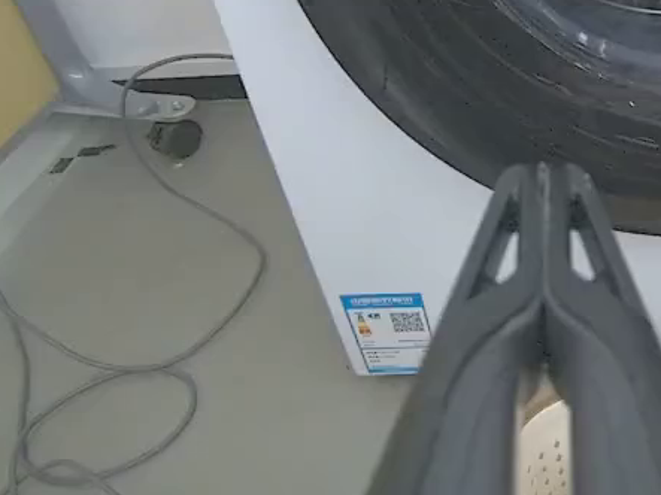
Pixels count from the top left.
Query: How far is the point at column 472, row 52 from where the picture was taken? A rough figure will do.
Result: 428 millimetres
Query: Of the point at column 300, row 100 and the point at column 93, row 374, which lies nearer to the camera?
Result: the point at column 300, row 100
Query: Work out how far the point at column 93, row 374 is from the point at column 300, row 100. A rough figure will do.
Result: 484 millimetres
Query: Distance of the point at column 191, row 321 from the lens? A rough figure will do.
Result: 890 millimetres
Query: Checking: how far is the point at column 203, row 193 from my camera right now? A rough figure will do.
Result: 1063 millimetres
